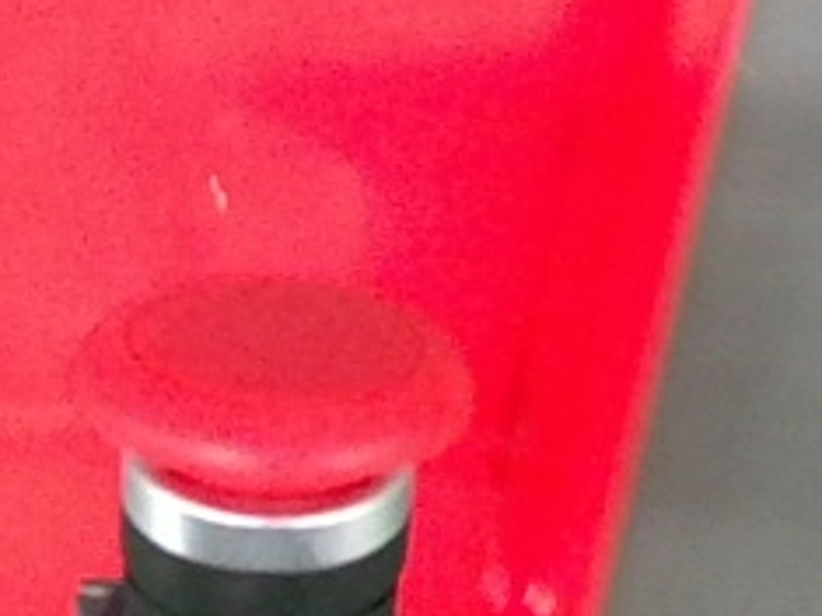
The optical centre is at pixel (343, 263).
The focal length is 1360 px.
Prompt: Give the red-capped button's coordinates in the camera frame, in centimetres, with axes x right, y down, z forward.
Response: (-0.8, 1.2, 13.2)

